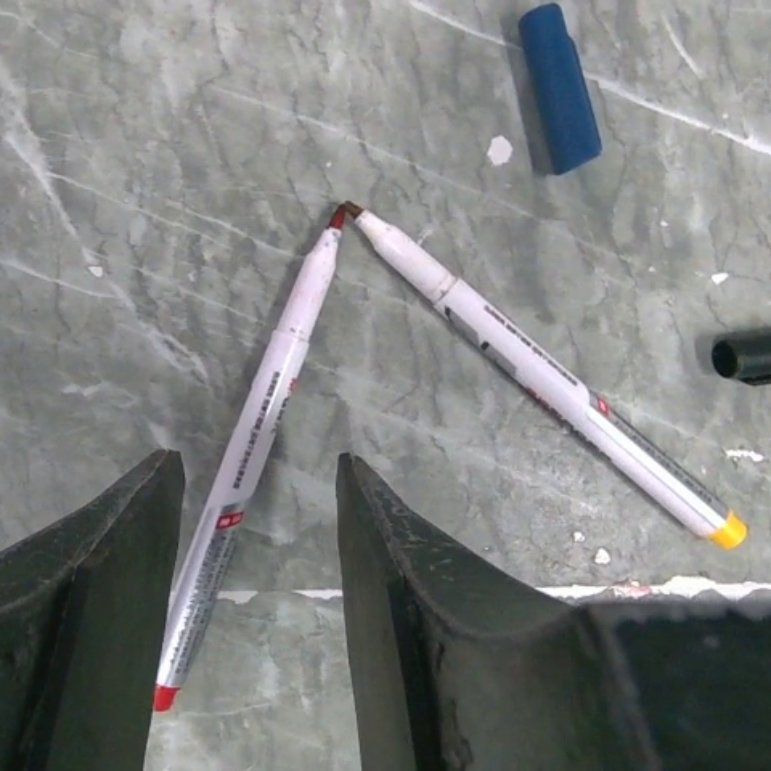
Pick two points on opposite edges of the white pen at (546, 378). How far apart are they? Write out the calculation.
Physical span ≈ 13.2 cm
Edges: (344, 204), (738, 542)
Span in pixels = √((738 - 344)² + (542 - 204)²) = 519 px
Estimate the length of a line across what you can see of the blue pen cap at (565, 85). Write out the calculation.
Physical span ≈ 1.2 cm
Edges: (535, 93), (585, 81)
Span in pixels = √((585 - 535)² + (93 - 81)²) = 51 px
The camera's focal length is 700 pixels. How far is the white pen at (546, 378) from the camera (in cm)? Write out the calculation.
Distance from the camera = focal length · physical span / span in pixels = 700 · 13.2 / 519 = 17.8 cm
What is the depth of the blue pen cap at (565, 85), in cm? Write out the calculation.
Distance from the camera = focal length · physical span / span in pixels = 700 · 1.2 / 51 = 16.5 cm
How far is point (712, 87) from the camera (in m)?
0.18
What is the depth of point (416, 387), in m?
0.18
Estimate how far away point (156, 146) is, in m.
0.18
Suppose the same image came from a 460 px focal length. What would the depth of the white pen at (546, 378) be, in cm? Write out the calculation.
Distance from the camera = focal length · physical span / span in pixels = 460 · 13.2 / 519 = 11.7 cm
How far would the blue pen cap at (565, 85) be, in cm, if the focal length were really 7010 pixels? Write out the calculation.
Distance from the camera = focal length · physical span / span in pixels = 7010 · 1.2 / 51 = 164.9 cm
